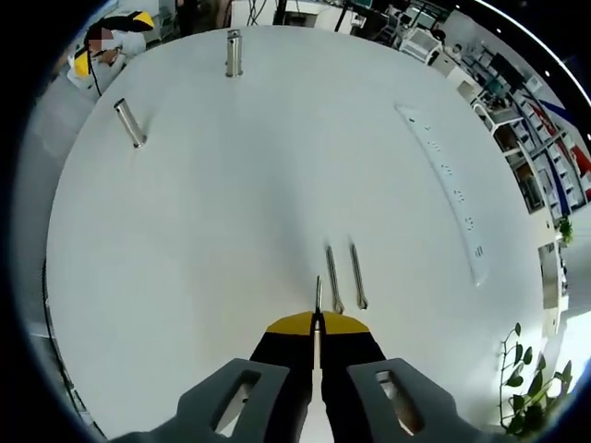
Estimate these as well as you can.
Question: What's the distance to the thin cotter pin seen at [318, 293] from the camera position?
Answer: 135 millimetres

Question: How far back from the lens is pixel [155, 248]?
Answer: 119 millimetres

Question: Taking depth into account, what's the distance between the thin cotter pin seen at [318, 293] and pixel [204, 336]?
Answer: 90 millimetres

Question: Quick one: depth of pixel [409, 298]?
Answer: 151 millimetres

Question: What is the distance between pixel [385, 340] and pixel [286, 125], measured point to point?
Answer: 222 millimetres

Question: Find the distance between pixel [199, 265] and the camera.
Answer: 125 millimetres

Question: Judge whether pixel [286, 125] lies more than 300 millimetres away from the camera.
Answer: No

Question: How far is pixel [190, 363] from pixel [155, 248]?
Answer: 92 millimetres

